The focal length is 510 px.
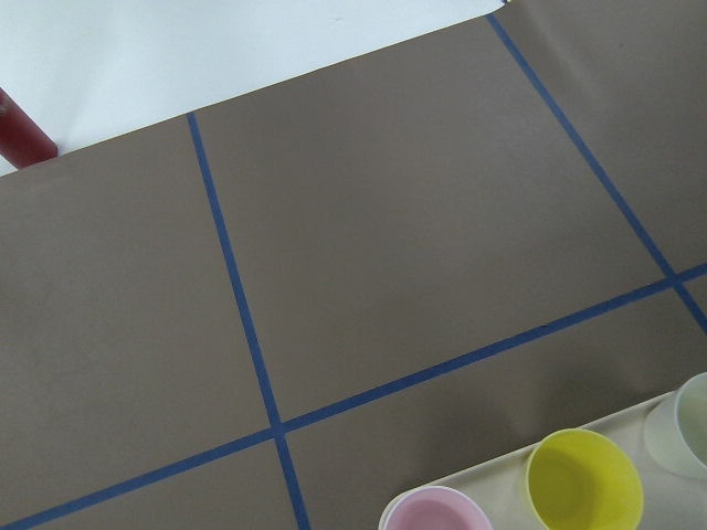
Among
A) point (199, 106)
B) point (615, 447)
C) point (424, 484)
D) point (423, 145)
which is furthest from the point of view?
point (199, 106)

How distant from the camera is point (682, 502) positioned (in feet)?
1.290

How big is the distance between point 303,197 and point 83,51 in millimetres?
593

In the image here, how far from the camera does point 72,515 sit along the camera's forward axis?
0.462m

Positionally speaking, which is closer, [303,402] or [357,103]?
[303,402]

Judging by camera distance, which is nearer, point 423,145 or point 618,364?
point 618,364

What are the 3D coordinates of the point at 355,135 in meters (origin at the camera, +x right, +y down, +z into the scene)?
(0.001, -0.157, 0.606)

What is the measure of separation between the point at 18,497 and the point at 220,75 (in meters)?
0.635

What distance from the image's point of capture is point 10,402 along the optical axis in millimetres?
517

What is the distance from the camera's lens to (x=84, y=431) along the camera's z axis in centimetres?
49.4

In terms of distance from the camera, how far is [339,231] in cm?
55.4

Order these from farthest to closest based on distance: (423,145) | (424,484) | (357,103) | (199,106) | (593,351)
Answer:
(199,106) > (357,103) > (423,145) > (593,351) > (424,484)

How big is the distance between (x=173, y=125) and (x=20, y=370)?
1.091ft

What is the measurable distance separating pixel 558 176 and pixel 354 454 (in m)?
0.355

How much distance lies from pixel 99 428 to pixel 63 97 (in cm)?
60.7

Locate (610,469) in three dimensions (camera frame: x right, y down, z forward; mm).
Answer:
(194, 153, 389)

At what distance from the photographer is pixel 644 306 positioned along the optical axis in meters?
0.478

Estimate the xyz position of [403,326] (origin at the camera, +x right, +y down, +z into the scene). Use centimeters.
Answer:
(4.8, 5.7, 49.9)

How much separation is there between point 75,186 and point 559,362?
1.906 ft

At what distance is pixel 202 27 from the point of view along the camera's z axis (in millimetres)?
877

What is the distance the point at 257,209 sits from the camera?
0.579 m

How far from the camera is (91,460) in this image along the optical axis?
0.482m

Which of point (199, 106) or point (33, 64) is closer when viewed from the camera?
point (199, 106)
